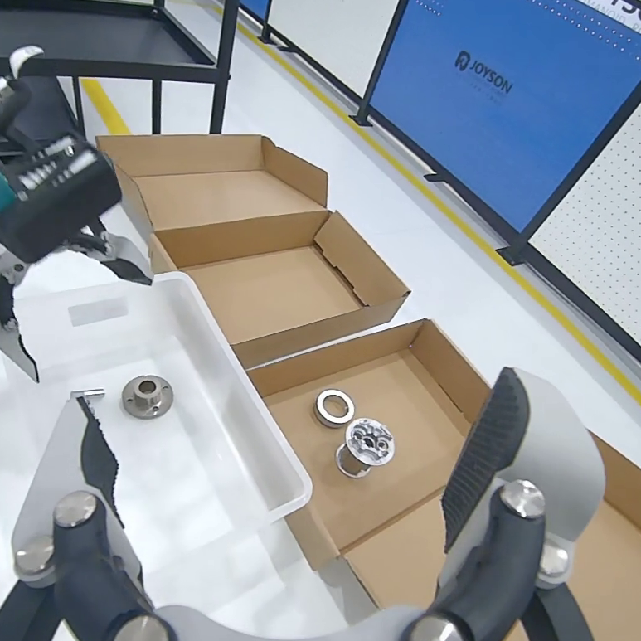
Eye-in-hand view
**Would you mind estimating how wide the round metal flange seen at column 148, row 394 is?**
About 5.2 centimetres.

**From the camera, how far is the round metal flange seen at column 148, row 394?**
About 42.7 centimetres.

